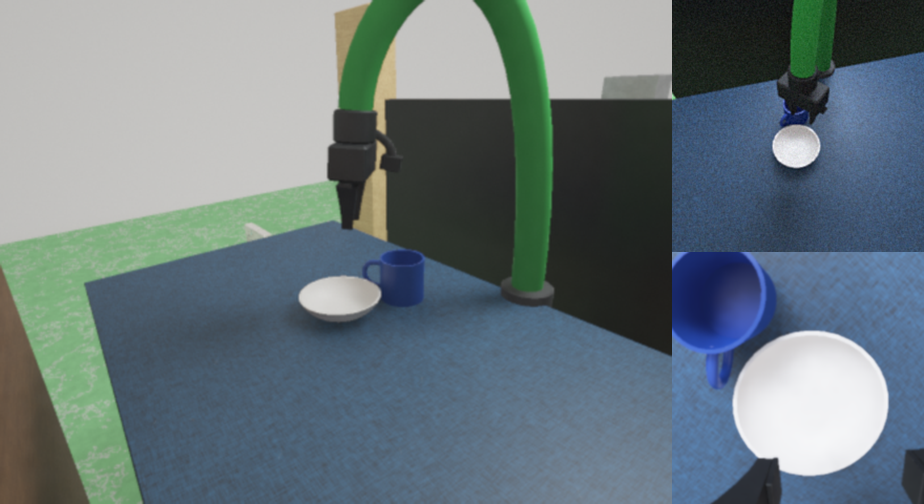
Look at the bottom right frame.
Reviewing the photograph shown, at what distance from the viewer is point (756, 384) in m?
0.247

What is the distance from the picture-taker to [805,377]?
0.845 ft

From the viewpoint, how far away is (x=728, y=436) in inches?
11.05

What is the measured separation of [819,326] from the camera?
0.814 ft

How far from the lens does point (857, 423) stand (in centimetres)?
25.9

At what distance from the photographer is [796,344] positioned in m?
0.233

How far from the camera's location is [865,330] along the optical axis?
24.9 cm
